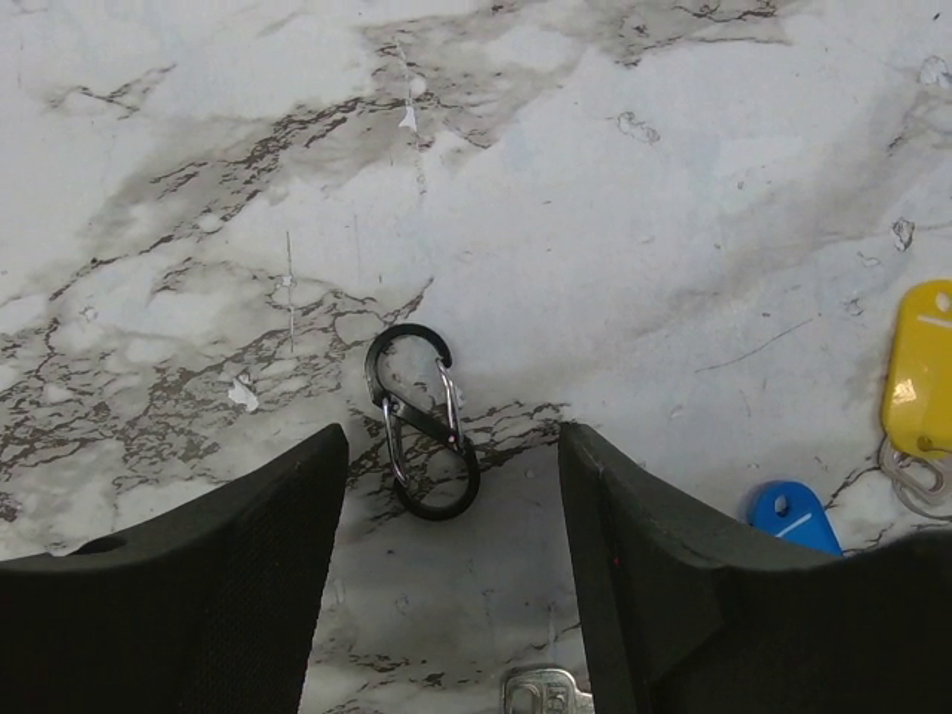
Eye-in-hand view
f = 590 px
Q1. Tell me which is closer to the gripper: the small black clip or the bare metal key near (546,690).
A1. small black clip

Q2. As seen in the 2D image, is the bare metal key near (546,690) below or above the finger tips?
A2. below

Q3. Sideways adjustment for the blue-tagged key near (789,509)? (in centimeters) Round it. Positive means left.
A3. -9

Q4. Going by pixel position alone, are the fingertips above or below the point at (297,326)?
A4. below

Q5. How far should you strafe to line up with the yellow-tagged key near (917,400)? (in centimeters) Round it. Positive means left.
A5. -12

